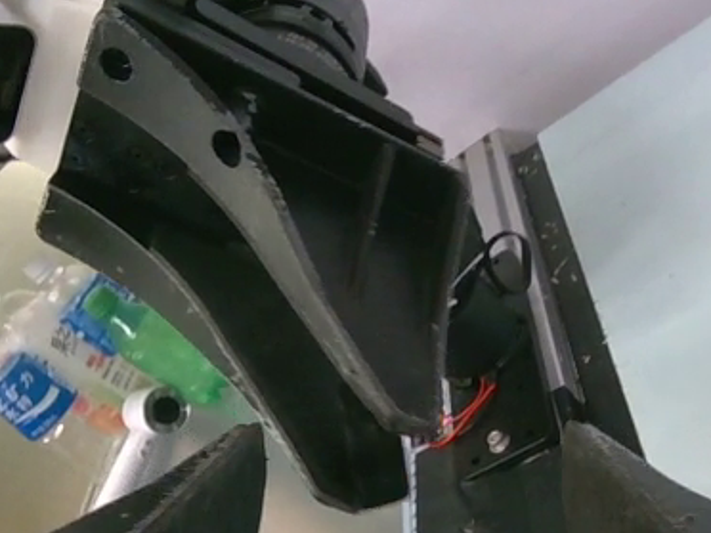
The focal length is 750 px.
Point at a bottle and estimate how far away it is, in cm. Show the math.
Pixel: (144, 335)
Edge pixels: (88, 293), (219, 398)
Size in the image = √((219 - 88)² + (398 - 293)²) = 168 px
Real size ≈ 16.5 cm
Depth = focal length × real size / size in the image = 750 × 16.5 / 168 = 73.7 cm
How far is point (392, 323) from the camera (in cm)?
17.5
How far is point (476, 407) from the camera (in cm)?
49.5
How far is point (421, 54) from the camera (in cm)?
69.7
